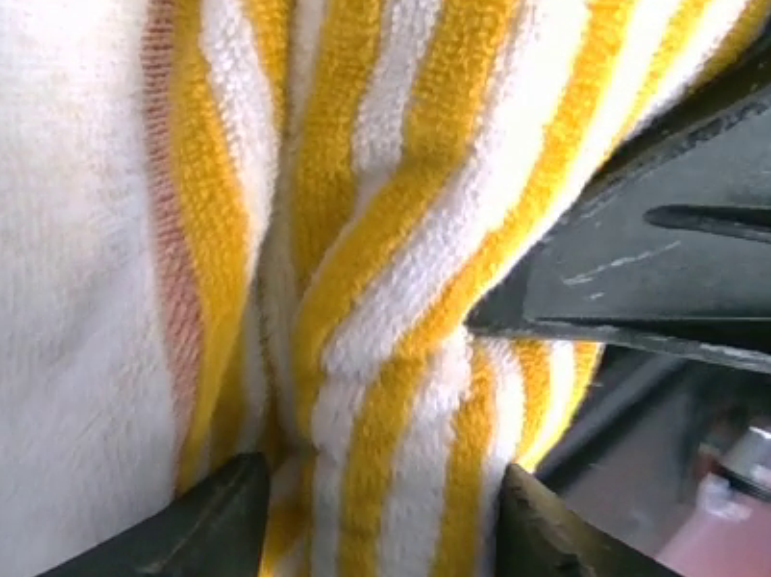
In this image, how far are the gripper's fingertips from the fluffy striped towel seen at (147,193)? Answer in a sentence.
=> The Euclidean distance from the gripper fingertips to the fluffy striped towel seen at (147,193) is 2.8 inches.
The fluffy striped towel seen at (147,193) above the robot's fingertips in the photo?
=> Yes.
